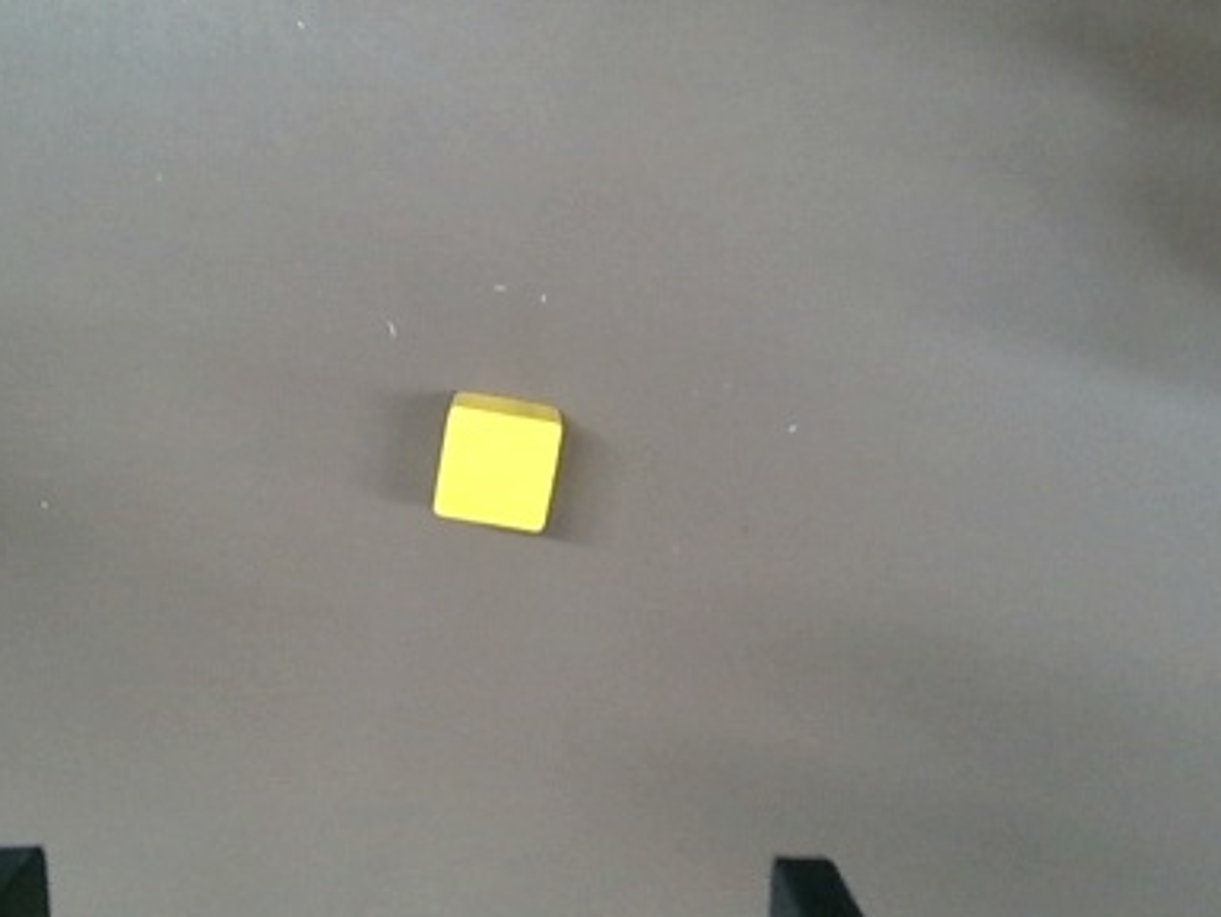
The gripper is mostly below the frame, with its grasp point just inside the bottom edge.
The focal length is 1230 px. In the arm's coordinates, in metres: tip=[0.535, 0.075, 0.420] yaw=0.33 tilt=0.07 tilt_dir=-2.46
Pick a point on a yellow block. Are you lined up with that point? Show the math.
Yellow block: at (499, 458)
Spot straight below the gripper: (527, 454)
Offset right in the picture ~ -0.012 m
Offset up in the picture ~ -0.001 m
Picture right, in the arm's axes = (cos(yaw), sin(yaw)) = (cos(0.33), sin(0.33)) = (0.946, 0.324)
Picture up, in the arm's axes = (-sin(yaw), cos(yaw)) = (-0.324, 0.946)
Move = offset right * picture right + offset up * picture up = -0.012 * (0.946, 0.324) + (-0.001) * (-0.324, 0.946) = (-0.011, -0.005) m
Target = tip + move = (0.535, 0.075) + (-0.011, -0.005) = (0.524, 0.070) m
Distance to move = sqrt((-0.011)**2 + (-0.005)**2) = 0.012 m
Lined up (within 0.02 m)? 0.012 < 0.02, so yes
